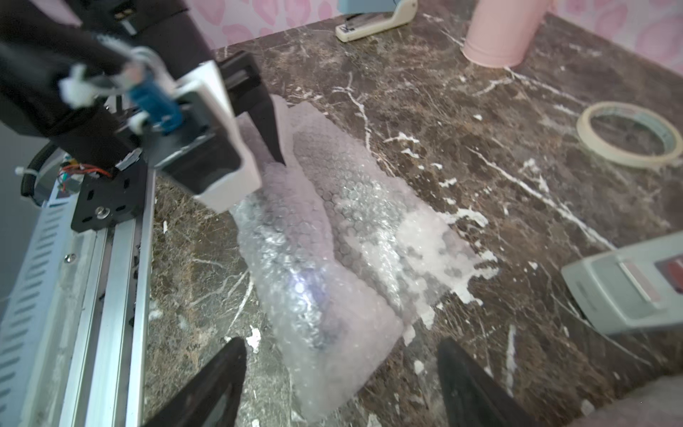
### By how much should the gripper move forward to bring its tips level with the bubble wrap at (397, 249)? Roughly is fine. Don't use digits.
thirteen centimetres

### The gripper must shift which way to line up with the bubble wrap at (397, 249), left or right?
right

